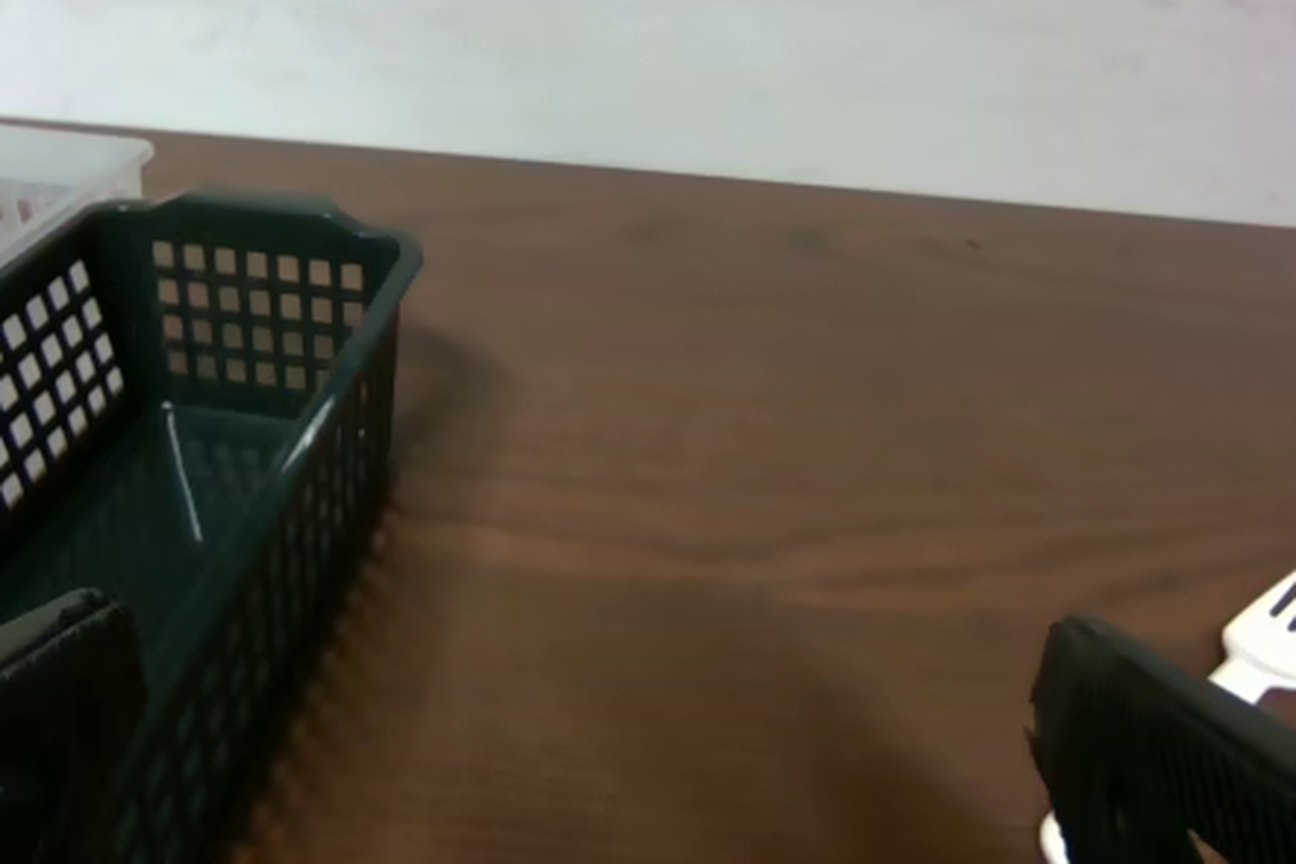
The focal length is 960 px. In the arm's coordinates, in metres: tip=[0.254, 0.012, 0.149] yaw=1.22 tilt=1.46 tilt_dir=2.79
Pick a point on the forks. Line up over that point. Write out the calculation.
Forks: pixel (1291, 639)
Where the gripper would land: below the picture
Offset right in the picture ≈ 0.234 m
Offset up in the picture ≈ 0.153 m
Picture right, in the arm's axes = (cos(yaw), sin(yaw)) = (cos(1.22), sin(1.22)) = (0.344, 0.939)
Picture up, in the arm's axes = (-sin(yaw), cos(yaw)) = (-0.939, 0.344)
Move = offset right × picture right + offset up × picture up = 0.234 × (0.344, 0.939) + 0.153 × (-0.939, 0.344) = (-0.063, 0.272) m
New position = tip + move = (0.254, 0.012) + (-0.063, 0.272) = (0.191, 0.284) m
Length of the move = √((-0.063)² + 0.272²) = 0.279 m
Lined up to begin with (within 0.02 m)? 0.279 ≥ 0.02, so no
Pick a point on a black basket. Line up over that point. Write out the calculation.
Black basket: pixel (89, 483)
Where the gripper would land: below the picture
Offset right in the picture ≈ -0.180 m
Offset up in the picture ≈ 0.205 m
Picture right, in the arm's axes = (cos(yaw), sin(yaw)) = (cos(1.22), sin(1.22)) = (0.344, 0.939)
Picture up, in the arm's axes = (-sin(yaw), cos(yaw)) = (-0.939, 0.344)
Move = offset right × picture right + offset up × picture up = -0.180 × (0.344, 0.939) + 0.205 × (-0.939, 0.344) = (-0.254, -0.098) m
New position = tip + move = (0.254, 0.012) + (-0.254, -0.098) = (0.000, -0.086) m
Length of the move = √((-0.254)² + (-0.098)²) = 0.272 m
Lined up to begin with (within 0.02 m)? 0.272 ≥ 0.02, so no
